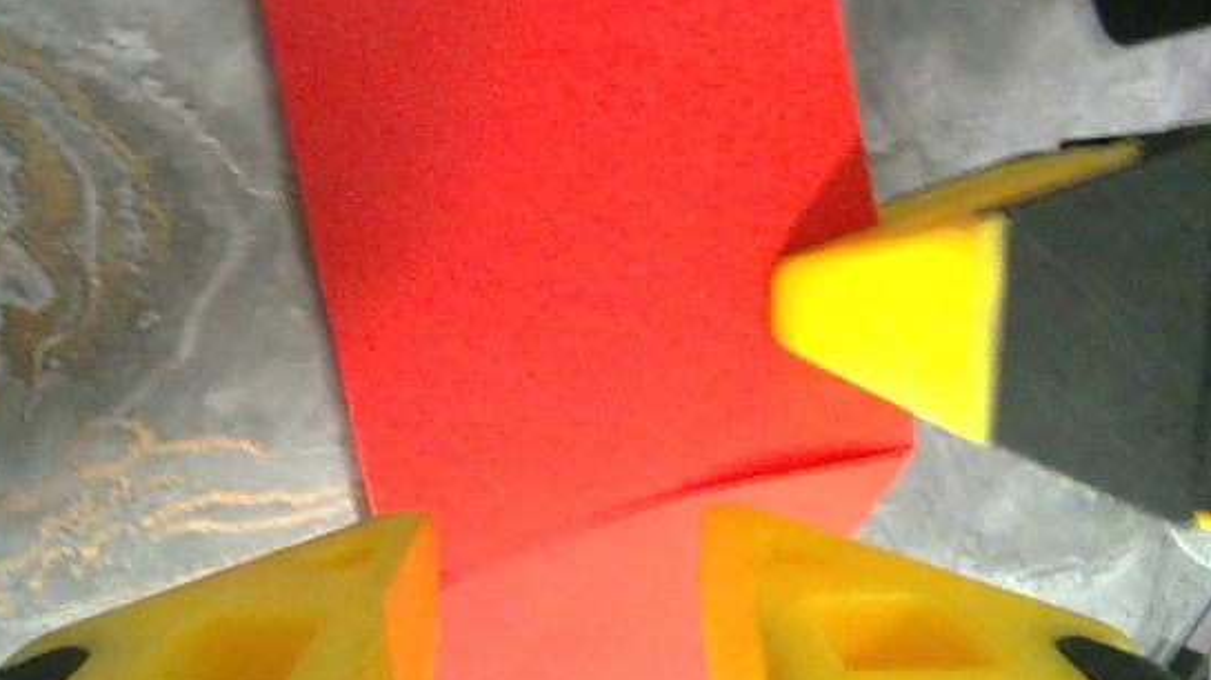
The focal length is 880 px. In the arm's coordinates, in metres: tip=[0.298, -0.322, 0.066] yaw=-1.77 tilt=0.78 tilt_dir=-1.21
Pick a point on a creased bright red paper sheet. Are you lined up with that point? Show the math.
Creased bright red paper sheet: pixel (572, 114)
Going straight down, the gripper lands at: (363, 450)
Gap right in the picture ≈ 0.030 m
Gap up in the picture ≈ 0.050 m
Picture right, in the arm's axes = (cos(yaw), sin(yaw)) = (cos(-1.77), sin(-1.77)) = (-0.198, -0.980)
Picture up, in the arm's axes = (-sin(yaw), cos(yaw)) = (0.980, -0.198)
Move = gap right * picture right + gap up * picture up = 0.030 * (-0.198, -0.980) + 0.050 * (0.980, -0.198) = (0.043, -0.039) m
Target = tip + move = (0.298, -0.322) + (0.043, -0.039) = (0.341, -0.361) m
Length of the move = sqrt(0.043^2 + (-0.039)^2) = 0.058 m
Lined up (within 0.02 m)? 0.058 >= 0.02, so no
